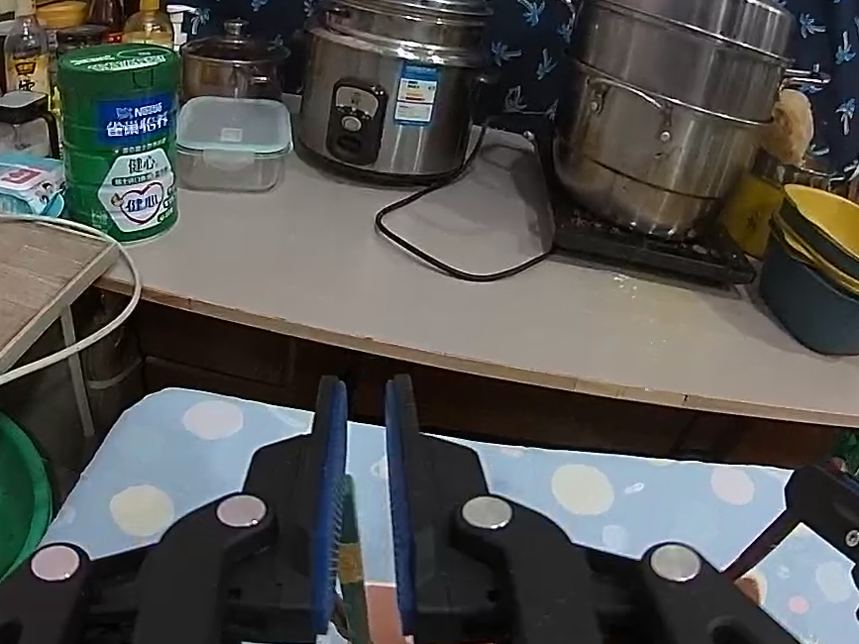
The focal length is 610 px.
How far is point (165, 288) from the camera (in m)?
0.548
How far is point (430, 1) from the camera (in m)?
0.707
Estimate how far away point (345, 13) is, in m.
0.733
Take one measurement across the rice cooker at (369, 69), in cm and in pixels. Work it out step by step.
True size ≈ 22.5 cm
Edges: (307, 55), (475, 95)
Size in the image = sqrt((475 - 307)^2 + (95 - 55)^2) = 173 px
